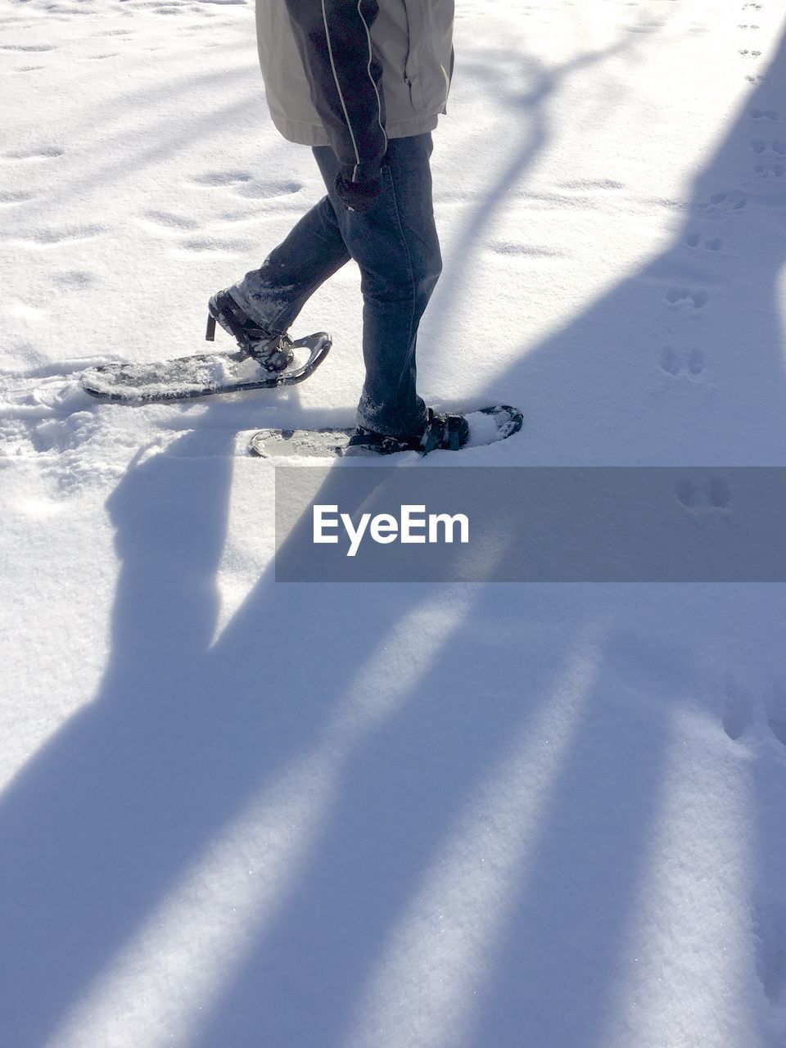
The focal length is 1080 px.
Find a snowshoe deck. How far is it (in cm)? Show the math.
Pixel: (339, 438)
Edges: (249, 449), (521, 423)
Apparent size = sqrt((521 - 249)**2 + (449 - 423)**2) = 273 px
Actual size ~ 68.0 cm
Distance = focal length * actual size / apparent size = 1080 * 68.0 / 273 = 269.0 cm
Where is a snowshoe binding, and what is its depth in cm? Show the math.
Pixel: (249, 333)
Edges: (208, 303), (289, 363)
Apparent size = sqrt((289 - 208)**2 + (363 - 303)**2) = 101 px
Actual size ~ 26.2 cm
Distance = focal length * actual size / apparent size = 1080 * 26.2 / 101 = 280.2 cm
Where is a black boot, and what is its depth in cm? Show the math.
Pixel: (418, 441)
Edges: (347, 445), (468, 431)
Apparent size = sqrt((468 - 347)**2 + (445 - 431)**2) = 122 px
Actual size ~ 30.0 cm
Distance = focal length * actual size / apparent size = 1080 * 30.0 / 122 = 265.6 cm
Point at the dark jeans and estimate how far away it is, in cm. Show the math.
Pixel: (382, 277)
Edges: (368, 427), (391, 138)
Apparent size = sqrt((391 - 368)**2 + (427 - 138)**2) = 290 px
Actual size ~ 65.4 cm
Distance = focal length * actual size / apparent size = 1080 * 65.4 / 290 = 243.6 cm
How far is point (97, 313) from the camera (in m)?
3.128
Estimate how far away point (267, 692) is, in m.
2.133
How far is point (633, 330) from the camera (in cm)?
303.3
